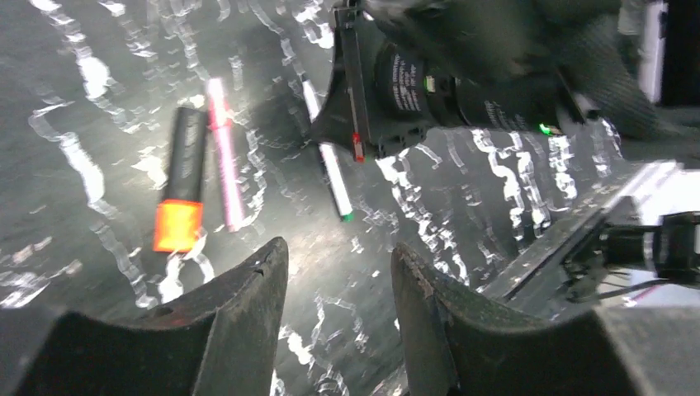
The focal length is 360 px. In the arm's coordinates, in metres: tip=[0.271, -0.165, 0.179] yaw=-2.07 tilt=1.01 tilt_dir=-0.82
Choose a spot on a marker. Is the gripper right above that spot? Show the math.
Marker: pixel (181, 206)
Spot straight below the gripper: (252, 231)
Error right in the image ≈ -0.055 m
Error up in the image ≈ 0.019 m
Image right, in the arm's axes = (cos(yaw), sin(yaw)) = (cos(-2.07), sin(-2.07)) = (-0.479, -0.878)
Image up, in the arm's axes = (-sin(yaw), cos(yaw)) = (0.878, -0.479)
Move = error right · image right + error up · image up = -0.055 · (-0.479, -0.878) + 0.019 · (0.878, -0.479) = (0.043, 0.039) m
New position = tip + move = (0.271, -0.165) + (0.043, 0.039) = (0.314, -0.126) m
Distance to move = √(0.043² + 0.039²) = 0.058 m
Lined up (within 0.02 m)? 0.058 ≥ 0.02, so no
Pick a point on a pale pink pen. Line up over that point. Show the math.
Pale pink pen: pixel (219, 119)
Spot straight below the gripper: (252, 231)
Error right in the image ≈ -0.030 m
Error up in the image ≈ 0.088 m
Image right, in the arm's axes = (cos(yaw), sin(yaw)) = (cos(-2.07), sin(-2.07)) = (-0.479, -0.878)
Image up, in the arm's axes = (-sin(yaw), cos(yaw)) = (0.878, -0.479)
Move = error right · image right + error up · image up = -0.030 · (-0.479, -0.878) + 0.088 · (0.878, -0.479) = (0.092, -0.016) m
New position = tip + move = (0.271, -0.165) + (0.092, -0.016) = (0.363, -0.181) m
Distance to move = √(0.092² + (-0.016)²) = 0.093 m
Lined up to begin with (within 0.02 m)? 0.093 ≥ 0.02, so no
